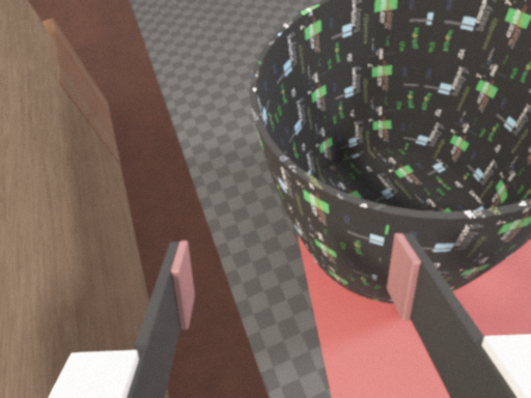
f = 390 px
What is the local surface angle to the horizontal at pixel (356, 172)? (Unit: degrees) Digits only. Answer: 0
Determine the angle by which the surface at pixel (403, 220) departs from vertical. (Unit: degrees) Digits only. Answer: 1
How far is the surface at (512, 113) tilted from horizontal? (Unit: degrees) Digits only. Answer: 84
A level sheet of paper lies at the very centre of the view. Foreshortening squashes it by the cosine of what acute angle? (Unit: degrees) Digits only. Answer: 35
